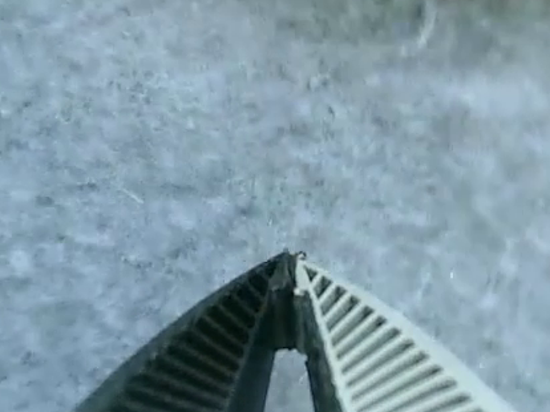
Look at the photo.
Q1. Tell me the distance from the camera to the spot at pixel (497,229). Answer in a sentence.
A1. The depth is 139 millimeters.

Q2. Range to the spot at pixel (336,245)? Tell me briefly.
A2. Maybe 141 millimeters.

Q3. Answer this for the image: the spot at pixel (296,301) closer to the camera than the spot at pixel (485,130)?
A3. Yes

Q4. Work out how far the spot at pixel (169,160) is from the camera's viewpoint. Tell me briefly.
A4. Approximately 145 millimeters.

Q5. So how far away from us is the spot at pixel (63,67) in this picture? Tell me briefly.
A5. 148 millimeters, roughly.

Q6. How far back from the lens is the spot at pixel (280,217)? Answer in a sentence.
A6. It's about 142 millimeters away.

